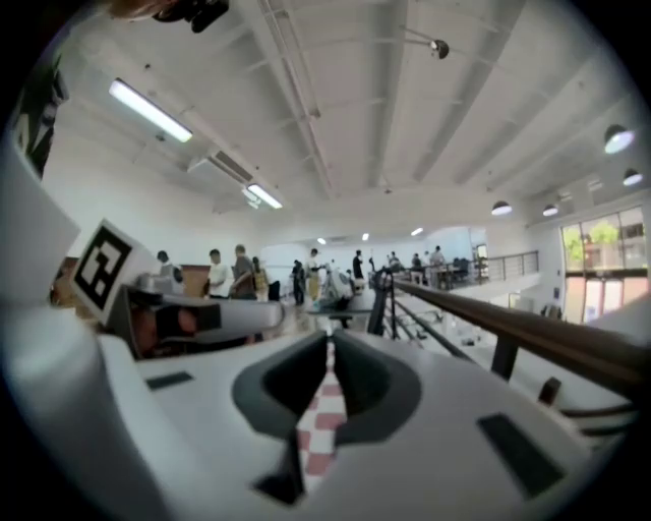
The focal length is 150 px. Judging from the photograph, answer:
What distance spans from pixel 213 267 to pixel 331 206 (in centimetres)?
367.1

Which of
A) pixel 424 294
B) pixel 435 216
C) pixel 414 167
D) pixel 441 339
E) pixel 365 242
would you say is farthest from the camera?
pixel 365 242

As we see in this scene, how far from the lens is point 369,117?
6.891ft

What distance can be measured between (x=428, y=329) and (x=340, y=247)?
196.64 inches

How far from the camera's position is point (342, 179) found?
13.325 feet

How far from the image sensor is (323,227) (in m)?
4.822

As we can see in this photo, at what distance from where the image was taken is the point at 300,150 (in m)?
2.693

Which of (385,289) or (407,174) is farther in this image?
(407,174)

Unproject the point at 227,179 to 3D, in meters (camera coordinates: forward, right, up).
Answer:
(2.313, -1.854, 1.405)

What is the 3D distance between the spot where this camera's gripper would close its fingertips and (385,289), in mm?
976

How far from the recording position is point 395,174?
157.43 inches

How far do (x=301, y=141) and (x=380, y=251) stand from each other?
450.9cm

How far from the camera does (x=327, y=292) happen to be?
1.867 metres

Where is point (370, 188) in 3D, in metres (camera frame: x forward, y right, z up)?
(4.265, 1.247, 2.029)

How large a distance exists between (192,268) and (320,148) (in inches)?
144.72

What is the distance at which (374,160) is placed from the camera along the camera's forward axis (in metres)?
3.299

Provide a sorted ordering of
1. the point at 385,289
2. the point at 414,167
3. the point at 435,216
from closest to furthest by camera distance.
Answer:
the point at 385,289 < the point at 414,167 < the point at 435,216

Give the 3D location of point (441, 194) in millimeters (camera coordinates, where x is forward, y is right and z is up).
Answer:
(4031, 3600, 1970)

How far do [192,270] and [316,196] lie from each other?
13.079ft

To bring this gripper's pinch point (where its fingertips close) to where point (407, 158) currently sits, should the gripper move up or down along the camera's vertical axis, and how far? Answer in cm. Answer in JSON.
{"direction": "up", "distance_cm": 256.6}

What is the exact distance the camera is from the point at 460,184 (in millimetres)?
3797

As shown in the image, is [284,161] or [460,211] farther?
[460,211]

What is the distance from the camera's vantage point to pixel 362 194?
177.93 inches

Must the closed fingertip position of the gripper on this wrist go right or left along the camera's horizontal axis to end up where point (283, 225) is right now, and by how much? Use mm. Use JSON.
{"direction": "left", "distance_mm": 1563}

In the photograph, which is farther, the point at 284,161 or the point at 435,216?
the point at 435,216

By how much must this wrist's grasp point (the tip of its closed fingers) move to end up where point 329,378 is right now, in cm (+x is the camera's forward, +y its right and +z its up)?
(41.5, 0.7, -43.8)

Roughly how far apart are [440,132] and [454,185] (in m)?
2.323
